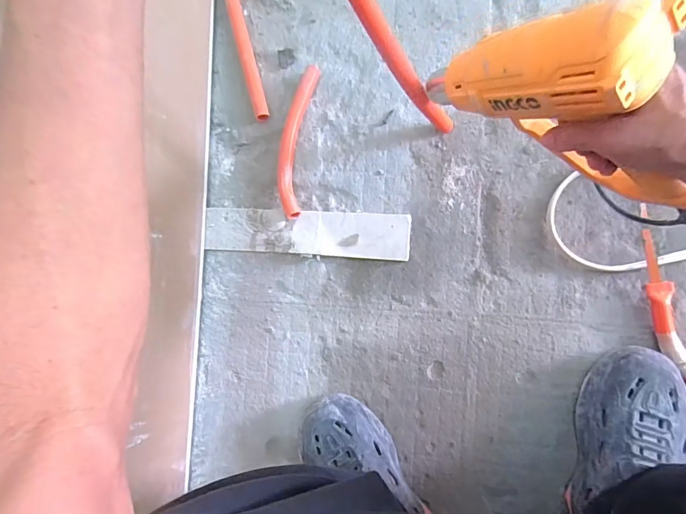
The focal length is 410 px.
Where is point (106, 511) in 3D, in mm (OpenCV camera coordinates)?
(-94, 102, 160)

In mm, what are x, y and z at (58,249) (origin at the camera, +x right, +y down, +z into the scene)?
(-123, -2, 180)

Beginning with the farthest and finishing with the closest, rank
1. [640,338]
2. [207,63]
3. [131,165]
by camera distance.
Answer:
1. [207,63]
2. [640,338]
3. [131,165]

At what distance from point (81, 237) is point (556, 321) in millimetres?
525

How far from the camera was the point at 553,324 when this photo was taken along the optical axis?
52.0cm

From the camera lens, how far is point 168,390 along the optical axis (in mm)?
560

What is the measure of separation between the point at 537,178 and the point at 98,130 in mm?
505

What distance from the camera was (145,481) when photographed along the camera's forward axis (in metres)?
0.530

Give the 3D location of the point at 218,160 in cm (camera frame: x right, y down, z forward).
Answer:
(-18.5, -14.3, 62.7)

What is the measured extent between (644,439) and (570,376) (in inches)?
3.91

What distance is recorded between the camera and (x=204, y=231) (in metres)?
0.608

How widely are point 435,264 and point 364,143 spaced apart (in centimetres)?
20.0

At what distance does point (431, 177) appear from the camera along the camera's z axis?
563mm

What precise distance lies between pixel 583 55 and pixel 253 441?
586 mm

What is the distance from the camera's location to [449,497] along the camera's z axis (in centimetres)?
53.1

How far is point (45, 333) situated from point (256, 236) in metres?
0.425

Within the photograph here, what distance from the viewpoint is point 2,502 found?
0.474 feet

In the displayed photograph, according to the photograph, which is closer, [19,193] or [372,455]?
[19,193]

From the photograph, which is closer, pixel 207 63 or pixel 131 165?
pixel 131 165

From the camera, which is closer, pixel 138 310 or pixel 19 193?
pixel 19 193

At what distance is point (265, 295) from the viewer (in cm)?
59.6

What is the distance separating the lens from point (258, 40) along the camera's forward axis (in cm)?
63.0

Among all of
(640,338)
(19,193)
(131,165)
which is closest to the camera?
(19,193)
